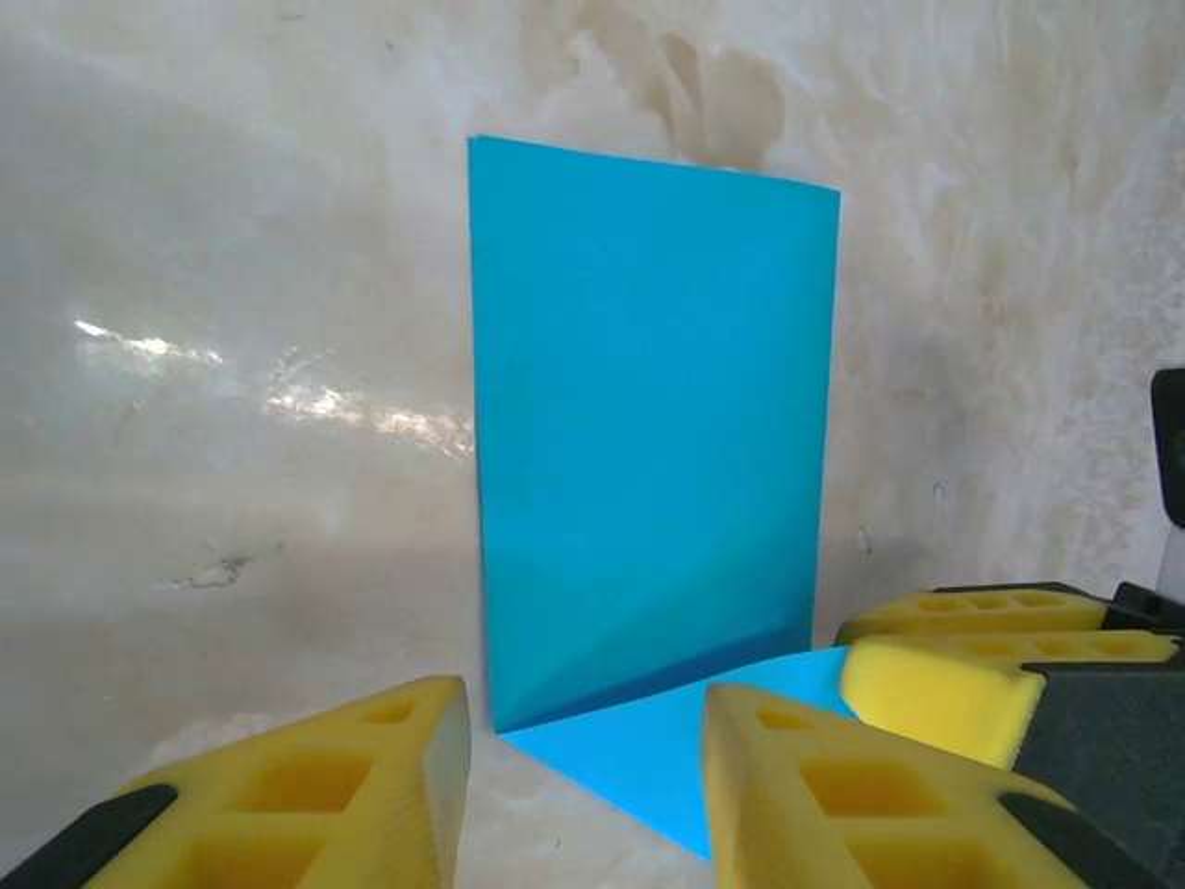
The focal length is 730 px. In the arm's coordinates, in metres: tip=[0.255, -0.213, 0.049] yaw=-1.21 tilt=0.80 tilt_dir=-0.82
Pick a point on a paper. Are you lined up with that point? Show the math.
Paper: pixel (652, 297)
Where the gripper would land, going straight down: (430, 627)
Gap right in the image ≈ 0.051 m
Gap up in the image ≈ 0.055 m
Image right, in the arm's axes = (cos(yaw), sin(yaw)) = (cos(-1.21), sin(-1.21)) = (0.353, -0.936)
Image up, in the arm's axes = (-sin(yaw), cos(yaw)) = (0.936, 0.353)
Move = gap right · image right + gap up · image up = 0.051 · (0.353, -0.936) + 0.055 · (0.936, 0.353) = (0.069, -0.028) m
New position = tip + move = (0.255, -0.213) + (0.069, -0.028) = (0.324, -0.241) m
Length of the move = √(0.069² + (-0.028)²) = 0.074 m
Lined up (within 0.02 m)? 0.074 ≥ 0.02, so no
